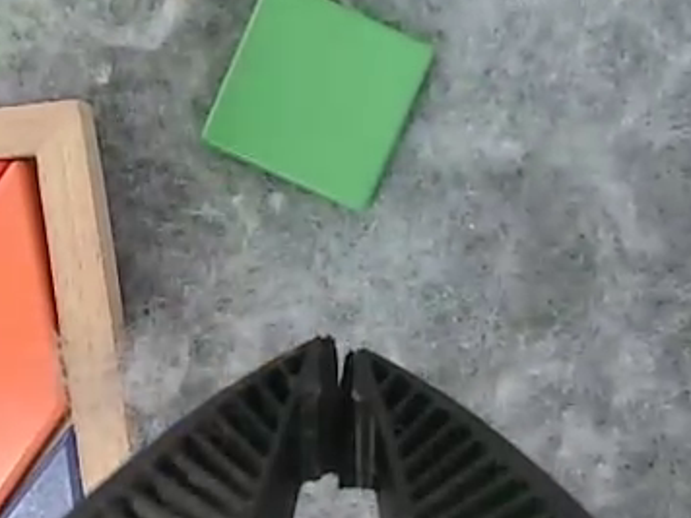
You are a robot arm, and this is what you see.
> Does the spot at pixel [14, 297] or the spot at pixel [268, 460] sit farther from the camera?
spot at pixel [14, 297]
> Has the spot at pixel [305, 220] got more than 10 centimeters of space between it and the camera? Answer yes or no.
Yes.
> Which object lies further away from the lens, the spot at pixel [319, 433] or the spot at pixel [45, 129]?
spot at pixel [45, 129]
